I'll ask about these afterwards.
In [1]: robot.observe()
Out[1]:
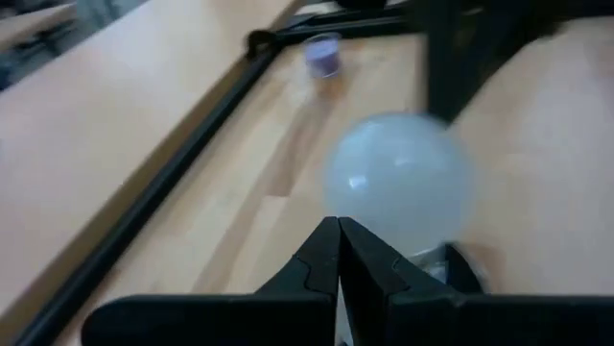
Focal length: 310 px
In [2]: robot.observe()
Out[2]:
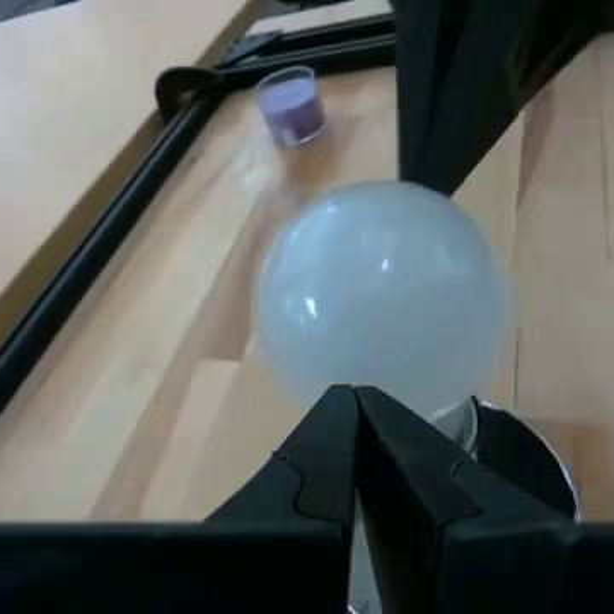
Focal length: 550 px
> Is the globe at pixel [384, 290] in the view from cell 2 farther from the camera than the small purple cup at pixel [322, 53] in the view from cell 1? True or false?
false
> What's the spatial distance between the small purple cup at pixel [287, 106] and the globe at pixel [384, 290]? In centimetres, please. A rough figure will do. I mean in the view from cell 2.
~35 cm
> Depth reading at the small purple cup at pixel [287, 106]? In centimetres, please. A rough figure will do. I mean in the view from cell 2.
~43 cm
